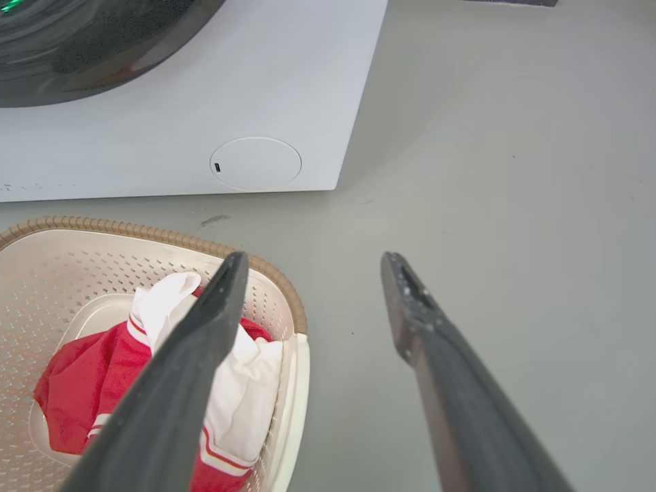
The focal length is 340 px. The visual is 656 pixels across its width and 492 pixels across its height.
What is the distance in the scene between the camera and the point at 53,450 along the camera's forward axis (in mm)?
319

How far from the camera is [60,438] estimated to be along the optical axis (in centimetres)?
31.4

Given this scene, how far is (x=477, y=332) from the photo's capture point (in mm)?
433

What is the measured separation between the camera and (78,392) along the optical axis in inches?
12.67

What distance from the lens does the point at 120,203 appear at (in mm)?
458

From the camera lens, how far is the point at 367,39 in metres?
0.28

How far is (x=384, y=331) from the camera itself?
0.43 metres

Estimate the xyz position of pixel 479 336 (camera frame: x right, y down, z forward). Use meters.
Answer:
(0.188, 0.113, 0.431)

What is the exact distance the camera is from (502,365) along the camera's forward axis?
0.41 metres

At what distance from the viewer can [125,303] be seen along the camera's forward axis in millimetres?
372

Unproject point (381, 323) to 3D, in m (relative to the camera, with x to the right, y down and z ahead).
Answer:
(0.067, 0.099, 0.437)
